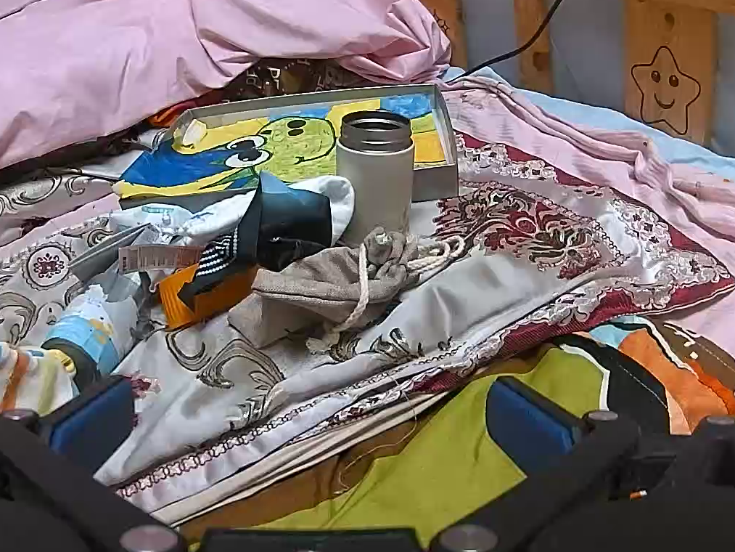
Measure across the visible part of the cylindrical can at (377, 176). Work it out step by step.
Actual size ≈ 5.0 cm
Endpoints: (347, 178), (412, 175)
Size in pixels = √((412 - 347)² + (178 - 175)²) = 65 px
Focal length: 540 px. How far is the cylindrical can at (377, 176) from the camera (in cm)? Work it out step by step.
Depth = focal length · actual size / size in pixels = 540 · 5.0 / 65 = 41.5 cm
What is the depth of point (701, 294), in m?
0.294
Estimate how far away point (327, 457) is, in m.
0.226
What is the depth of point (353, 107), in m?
0.702
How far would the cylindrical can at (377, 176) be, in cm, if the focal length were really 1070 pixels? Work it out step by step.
Depth = focal length · actual size / size in pixels = 1070 · 5.0 / 65 = 82.3 cm
